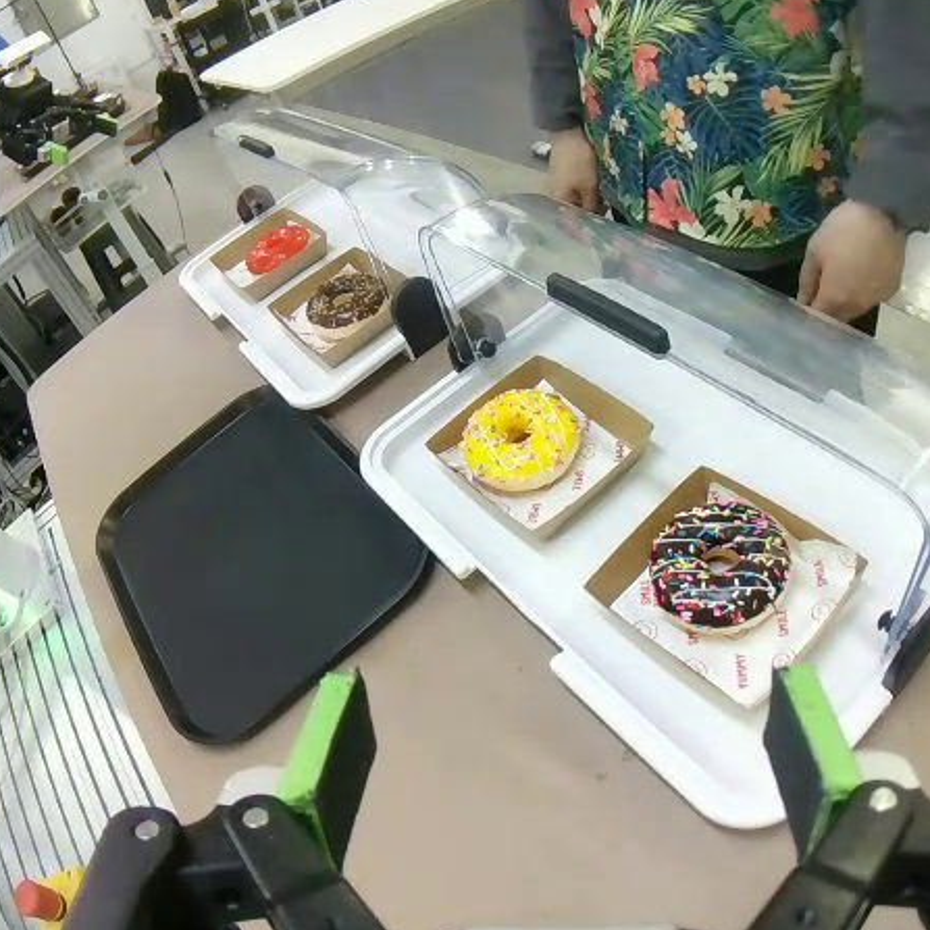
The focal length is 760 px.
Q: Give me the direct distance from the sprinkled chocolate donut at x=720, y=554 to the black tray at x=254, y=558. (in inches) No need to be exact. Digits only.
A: 15
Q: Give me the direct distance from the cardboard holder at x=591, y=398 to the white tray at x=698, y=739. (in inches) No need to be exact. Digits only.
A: 11
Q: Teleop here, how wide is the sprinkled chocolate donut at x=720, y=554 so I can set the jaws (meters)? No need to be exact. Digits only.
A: 0.09
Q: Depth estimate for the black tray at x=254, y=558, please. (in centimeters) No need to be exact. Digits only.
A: 63
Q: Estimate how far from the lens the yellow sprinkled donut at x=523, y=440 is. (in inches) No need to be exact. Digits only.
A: 23
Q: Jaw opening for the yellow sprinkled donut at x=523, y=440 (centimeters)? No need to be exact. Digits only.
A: 9
